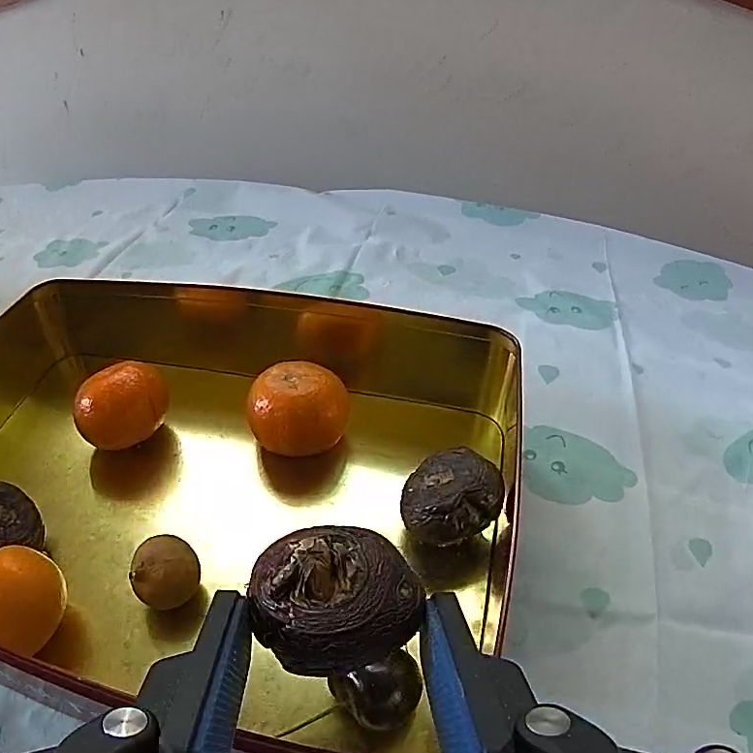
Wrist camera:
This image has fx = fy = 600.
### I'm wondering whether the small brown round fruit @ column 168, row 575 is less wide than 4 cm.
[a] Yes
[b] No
a

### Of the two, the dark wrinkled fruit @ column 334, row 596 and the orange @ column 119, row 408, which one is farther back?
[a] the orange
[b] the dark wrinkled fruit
a

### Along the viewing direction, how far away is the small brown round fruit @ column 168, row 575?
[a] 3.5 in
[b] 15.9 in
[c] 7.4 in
c

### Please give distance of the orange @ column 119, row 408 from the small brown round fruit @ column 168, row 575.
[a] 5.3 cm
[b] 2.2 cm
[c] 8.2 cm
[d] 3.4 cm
c

